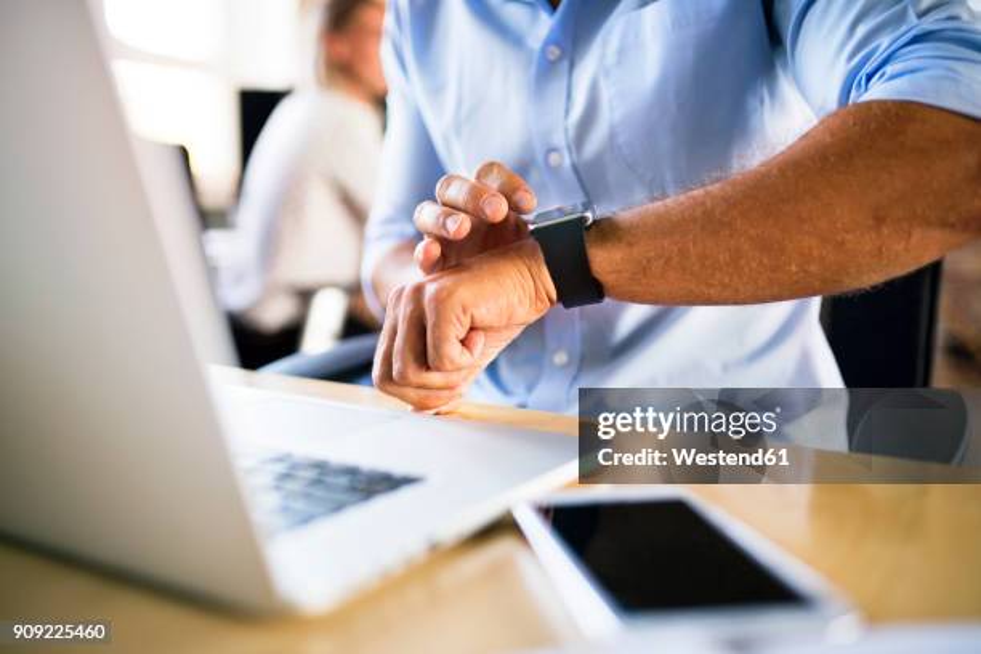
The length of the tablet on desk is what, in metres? 0.174 m.
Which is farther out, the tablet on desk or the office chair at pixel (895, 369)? The office chair.
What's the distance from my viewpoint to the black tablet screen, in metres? 0.570 m.
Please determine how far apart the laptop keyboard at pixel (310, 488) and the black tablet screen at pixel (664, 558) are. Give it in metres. 0.210 m.
